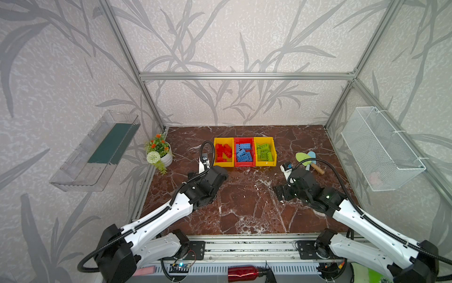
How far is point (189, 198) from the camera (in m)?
0.53
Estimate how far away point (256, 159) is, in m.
0.98
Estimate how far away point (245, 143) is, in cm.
107.8
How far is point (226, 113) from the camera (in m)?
1.19
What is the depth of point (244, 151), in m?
1.06
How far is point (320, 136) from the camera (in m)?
1.18
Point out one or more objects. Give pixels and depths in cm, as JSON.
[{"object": "green lego long", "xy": [262, 155], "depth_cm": 104.4}, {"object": "blue lego tilted", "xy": [243, 156], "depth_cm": 103.6}, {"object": "blue lego near bins", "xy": [242, 146], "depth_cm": 107.8}, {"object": "red middle bin", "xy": [238, 140], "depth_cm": 111.2}, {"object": "white wire basket", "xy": [384, 167], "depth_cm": 77.2}]
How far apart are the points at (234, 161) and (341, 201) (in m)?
0.58
